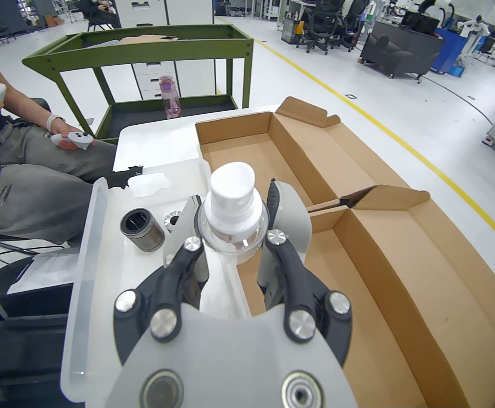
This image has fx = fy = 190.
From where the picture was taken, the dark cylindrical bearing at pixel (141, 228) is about 28 cm away.
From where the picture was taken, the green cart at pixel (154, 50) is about 54 cm away.
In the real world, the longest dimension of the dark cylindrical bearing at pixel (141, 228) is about 8 cm.
